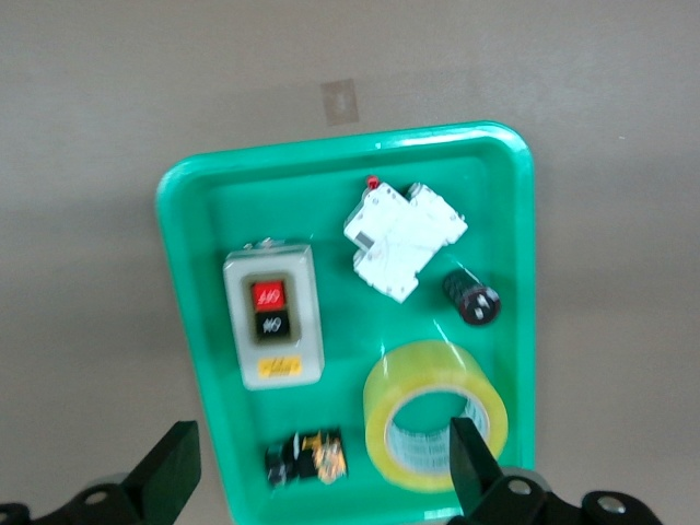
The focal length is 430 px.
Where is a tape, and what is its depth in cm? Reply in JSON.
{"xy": [423, 371], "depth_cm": 31.6}
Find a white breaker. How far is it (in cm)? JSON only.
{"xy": [397, 232], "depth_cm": 29.5}
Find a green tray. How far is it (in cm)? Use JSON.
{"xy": [226, 199], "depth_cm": 31.8}
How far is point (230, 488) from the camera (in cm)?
35.1
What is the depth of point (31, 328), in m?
0.34
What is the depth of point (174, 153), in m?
0.31
